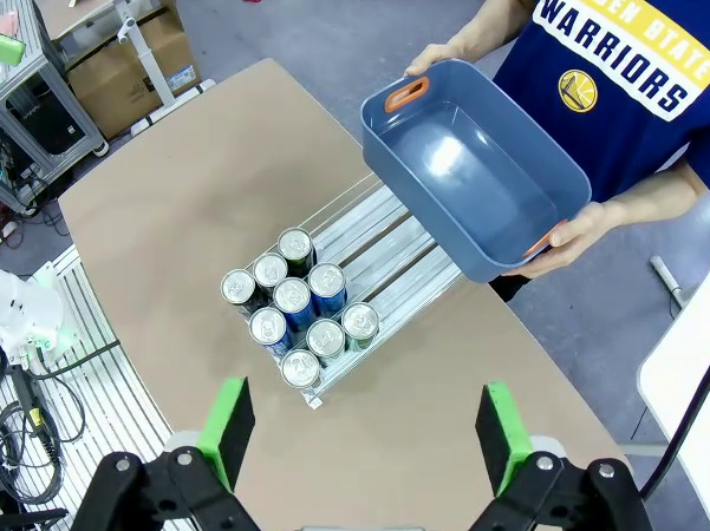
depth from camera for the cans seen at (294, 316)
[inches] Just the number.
23.1
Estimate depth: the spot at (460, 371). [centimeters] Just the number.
68.6
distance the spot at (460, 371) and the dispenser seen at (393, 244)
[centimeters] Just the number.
24.9
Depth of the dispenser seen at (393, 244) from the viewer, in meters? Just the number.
0.754
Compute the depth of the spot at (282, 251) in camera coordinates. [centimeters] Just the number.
61.8
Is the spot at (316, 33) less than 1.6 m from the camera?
No.
